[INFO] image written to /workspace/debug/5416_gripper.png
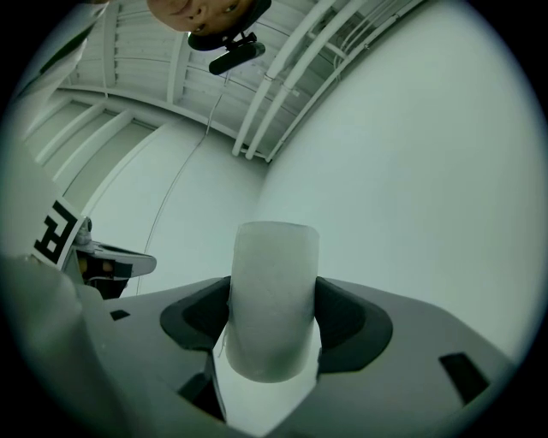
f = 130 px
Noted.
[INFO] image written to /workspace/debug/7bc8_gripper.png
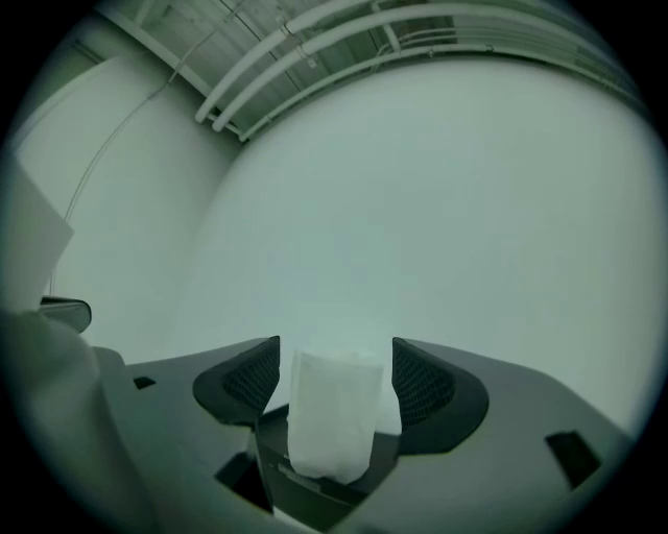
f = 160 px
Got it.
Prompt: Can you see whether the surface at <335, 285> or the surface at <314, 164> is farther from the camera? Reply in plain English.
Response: That would be the surface at <314, 164>.

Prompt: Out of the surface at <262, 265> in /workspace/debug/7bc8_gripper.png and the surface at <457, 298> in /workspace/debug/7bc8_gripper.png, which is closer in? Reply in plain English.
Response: The surface at <457, 298> in /workspace/debug/7bc8_gripper.png, I think.

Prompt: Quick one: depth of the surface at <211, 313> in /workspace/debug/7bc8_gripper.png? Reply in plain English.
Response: The depth is 42.1 centimeters.

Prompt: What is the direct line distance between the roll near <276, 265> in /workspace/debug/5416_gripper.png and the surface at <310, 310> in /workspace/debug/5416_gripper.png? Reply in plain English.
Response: About 4.2 centimeters.

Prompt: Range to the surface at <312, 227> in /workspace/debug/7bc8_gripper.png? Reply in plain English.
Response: About 33.0 centimeters.

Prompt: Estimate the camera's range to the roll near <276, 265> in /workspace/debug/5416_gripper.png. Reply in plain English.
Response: Somewhere near 7.2 centimeters.

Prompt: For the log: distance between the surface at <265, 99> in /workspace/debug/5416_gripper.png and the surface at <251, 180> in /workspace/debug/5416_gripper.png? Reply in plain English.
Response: About 96.0 centimeters.

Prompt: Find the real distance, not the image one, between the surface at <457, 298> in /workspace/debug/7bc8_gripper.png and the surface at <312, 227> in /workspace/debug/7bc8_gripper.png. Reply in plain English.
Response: Roughly 28.6 centimeters.

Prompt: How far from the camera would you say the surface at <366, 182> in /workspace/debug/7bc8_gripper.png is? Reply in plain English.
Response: Estimated at 30.7 centimeters.

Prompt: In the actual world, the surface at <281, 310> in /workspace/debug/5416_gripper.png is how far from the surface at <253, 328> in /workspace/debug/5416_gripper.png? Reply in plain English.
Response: ~2.1 centimeters

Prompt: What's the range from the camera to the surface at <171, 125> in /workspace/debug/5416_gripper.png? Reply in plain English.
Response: 123.3 centimeters from the camera.

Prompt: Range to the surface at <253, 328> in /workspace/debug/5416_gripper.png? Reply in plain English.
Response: It's 6.4 centimeters away.

